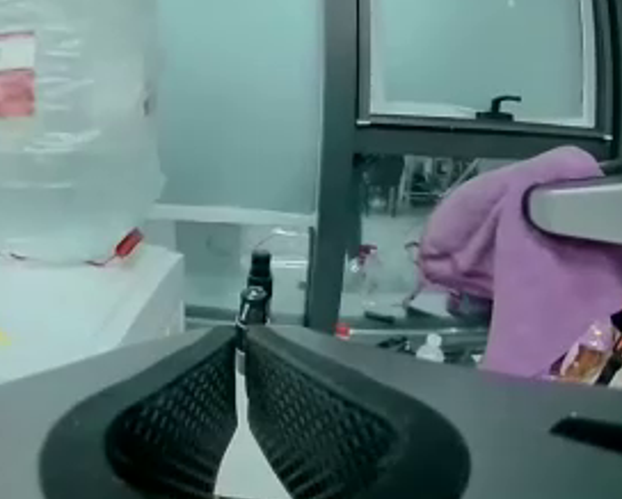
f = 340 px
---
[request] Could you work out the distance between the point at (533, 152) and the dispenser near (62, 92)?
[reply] 111.0 cm
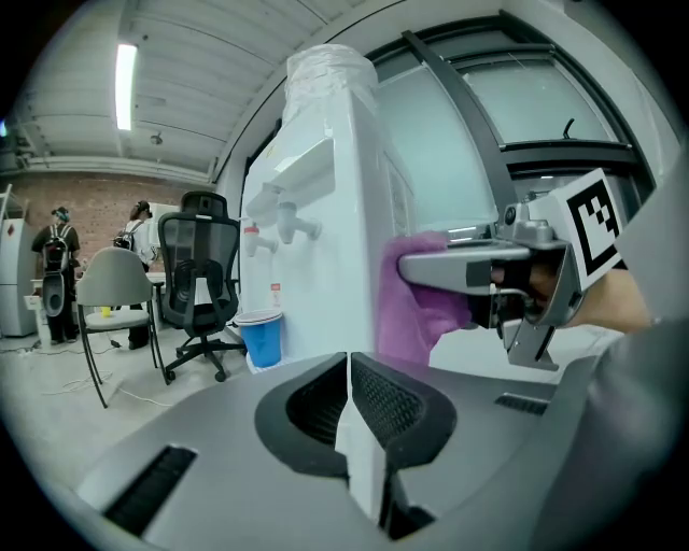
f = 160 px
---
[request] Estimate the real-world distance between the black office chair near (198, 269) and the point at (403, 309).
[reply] 106.4 cm
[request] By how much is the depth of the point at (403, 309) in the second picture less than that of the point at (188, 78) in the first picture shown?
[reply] 69.6 cm
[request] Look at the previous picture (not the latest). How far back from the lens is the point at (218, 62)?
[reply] 82.6 cm
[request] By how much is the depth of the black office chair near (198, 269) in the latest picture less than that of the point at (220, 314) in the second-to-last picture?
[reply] 41.5 cm
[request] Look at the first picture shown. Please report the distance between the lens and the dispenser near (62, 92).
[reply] 27.4 cm
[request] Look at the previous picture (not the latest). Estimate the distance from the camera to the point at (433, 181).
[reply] 108.2 cm
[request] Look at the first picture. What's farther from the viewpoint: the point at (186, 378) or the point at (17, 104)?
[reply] The point at (17, 104)
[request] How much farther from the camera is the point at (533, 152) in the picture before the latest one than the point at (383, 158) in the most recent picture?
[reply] 71.3 cm
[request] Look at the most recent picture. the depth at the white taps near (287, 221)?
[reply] 17.1 cm
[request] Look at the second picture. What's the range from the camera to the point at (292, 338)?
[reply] 23.5 cm
